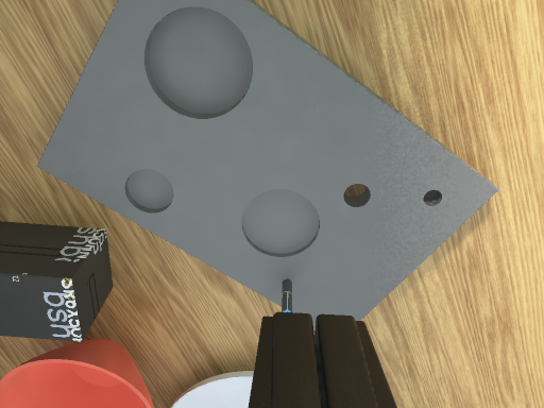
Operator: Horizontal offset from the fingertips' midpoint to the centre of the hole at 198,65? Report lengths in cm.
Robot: Roughly 6 centimeters.
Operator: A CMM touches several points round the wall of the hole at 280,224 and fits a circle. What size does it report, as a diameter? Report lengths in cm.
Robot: Roughly 5 centimeters.
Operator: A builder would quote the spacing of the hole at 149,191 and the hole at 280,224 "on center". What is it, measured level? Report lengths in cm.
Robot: Roughly 8 centimeters.
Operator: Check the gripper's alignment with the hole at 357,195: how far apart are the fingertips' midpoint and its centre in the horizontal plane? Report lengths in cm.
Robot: Roughly 5 centimeters.
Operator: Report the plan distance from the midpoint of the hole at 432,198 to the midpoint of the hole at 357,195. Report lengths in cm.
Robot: Roughly 4 centimeters.
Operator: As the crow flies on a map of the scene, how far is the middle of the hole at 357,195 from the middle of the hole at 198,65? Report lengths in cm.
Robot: Roughly 11 centimeters.
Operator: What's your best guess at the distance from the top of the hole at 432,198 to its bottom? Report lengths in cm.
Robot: Roughly 1 centimeter.
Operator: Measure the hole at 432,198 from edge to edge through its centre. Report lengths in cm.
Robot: Roughly 1 centimeter.
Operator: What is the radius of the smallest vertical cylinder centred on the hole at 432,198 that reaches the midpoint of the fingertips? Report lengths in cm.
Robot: Roughly 9 centimeters.
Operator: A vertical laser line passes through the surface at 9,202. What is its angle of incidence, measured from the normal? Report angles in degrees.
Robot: Roughly 0°.
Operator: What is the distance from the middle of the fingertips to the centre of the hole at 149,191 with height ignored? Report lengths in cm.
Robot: Roughly 9 centimeters.
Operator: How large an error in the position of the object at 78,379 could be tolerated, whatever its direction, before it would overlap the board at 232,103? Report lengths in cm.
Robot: Roughly 8 centimeters.
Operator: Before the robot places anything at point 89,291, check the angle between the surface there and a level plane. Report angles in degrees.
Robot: Roughly 90°.
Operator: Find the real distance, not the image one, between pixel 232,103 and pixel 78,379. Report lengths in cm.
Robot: Roughly 24 centimeters.
